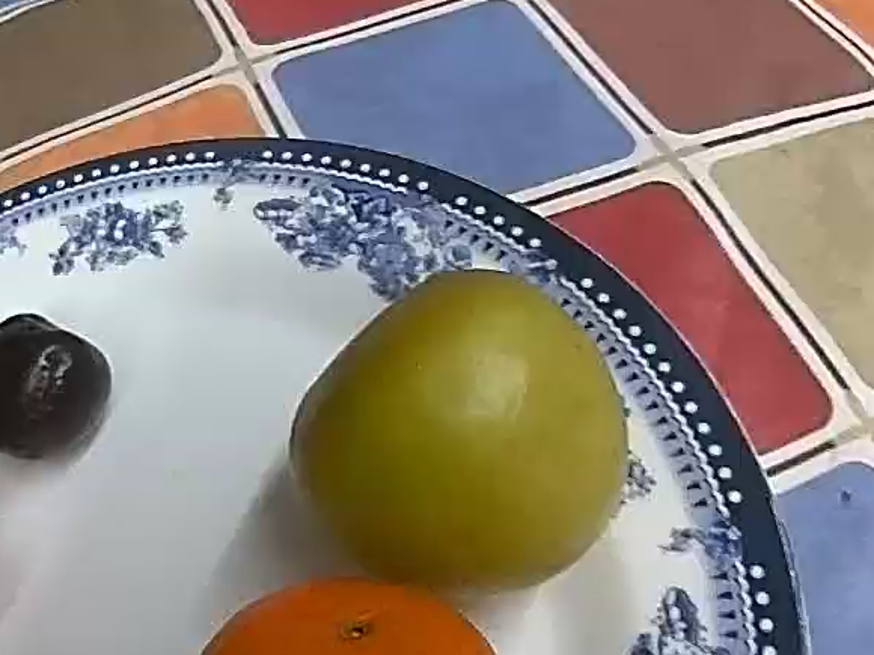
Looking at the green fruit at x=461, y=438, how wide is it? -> 4.4 centimeters.
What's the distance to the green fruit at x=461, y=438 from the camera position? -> 11.7 centimeters.
